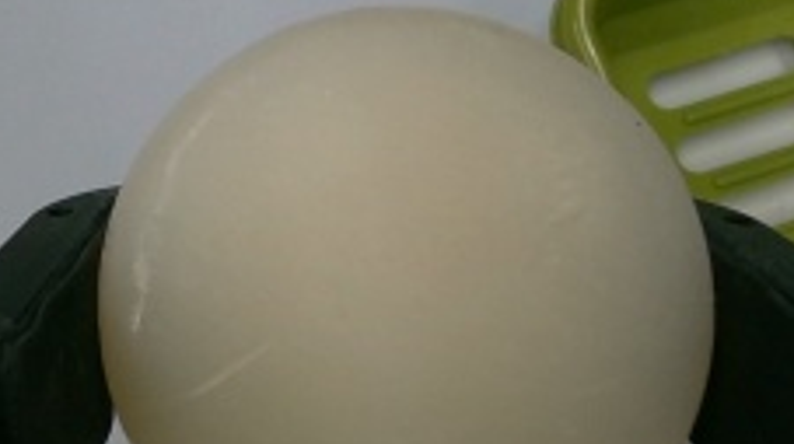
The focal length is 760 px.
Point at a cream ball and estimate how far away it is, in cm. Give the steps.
Position in the image: (407, 291)
Edges: (99, 302), (708, 302)
Apparent span = 708 - 99 = 609 px
True span ≈ 6.3 cm
Distance from the camera = focal length × true span / apparent span = 760 × 6.3 / 609 = 7.9 cm
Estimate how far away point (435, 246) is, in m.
0.073
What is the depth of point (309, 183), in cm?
7.4
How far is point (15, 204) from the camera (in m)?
0.201
